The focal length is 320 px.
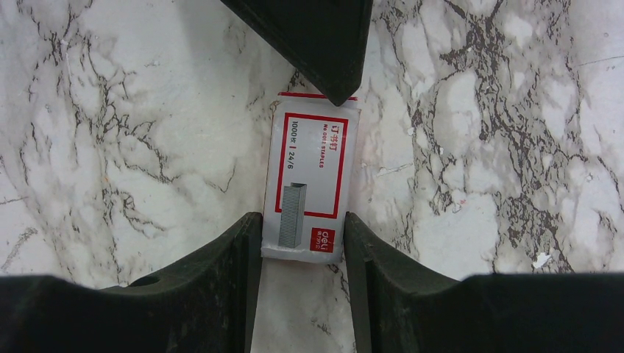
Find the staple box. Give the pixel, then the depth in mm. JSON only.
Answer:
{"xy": [312, 177], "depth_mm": 137}

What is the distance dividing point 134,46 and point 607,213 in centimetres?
24.2

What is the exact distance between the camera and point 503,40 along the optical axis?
15.0cm

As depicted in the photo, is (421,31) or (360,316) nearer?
(360,316)

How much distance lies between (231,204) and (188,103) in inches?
2.05

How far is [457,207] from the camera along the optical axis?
0.15 metres

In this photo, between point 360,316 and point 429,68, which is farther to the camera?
point 429,68

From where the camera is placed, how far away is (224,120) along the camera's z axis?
15.1cm

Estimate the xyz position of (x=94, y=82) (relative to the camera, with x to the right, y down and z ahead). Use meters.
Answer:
(-0.104, -0.045, 0.150)

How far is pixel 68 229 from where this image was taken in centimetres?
15.4

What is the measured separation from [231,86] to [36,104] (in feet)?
0.31

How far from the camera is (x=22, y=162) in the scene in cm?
15.2

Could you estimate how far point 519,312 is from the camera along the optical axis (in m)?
0.03

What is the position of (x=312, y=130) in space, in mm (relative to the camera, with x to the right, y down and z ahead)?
(-1, -20, 136)

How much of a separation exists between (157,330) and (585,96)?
0.20 metres

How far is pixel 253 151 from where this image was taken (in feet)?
0.50

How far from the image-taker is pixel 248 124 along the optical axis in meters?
0.15

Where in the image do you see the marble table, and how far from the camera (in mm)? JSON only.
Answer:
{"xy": [133, 110], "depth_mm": 151}
